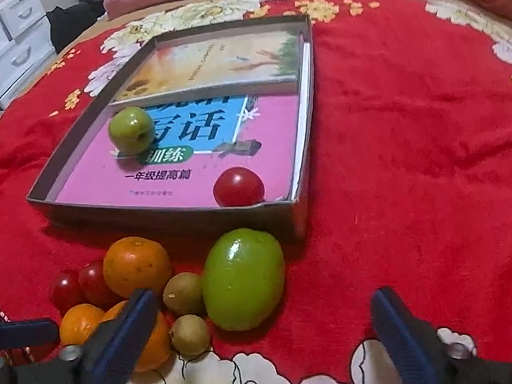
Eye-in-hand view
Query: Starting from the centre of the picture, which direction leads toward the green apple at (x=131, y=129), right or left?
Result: Left
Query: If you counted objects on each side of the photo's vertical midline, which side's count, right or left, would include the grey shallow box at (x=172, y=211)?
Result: Left
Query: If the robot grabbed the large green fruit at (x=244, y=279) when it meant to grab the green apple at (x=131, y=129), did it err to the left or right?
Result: Right
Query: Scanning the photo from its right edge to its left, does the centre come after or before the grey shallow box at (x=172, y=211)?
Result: Before
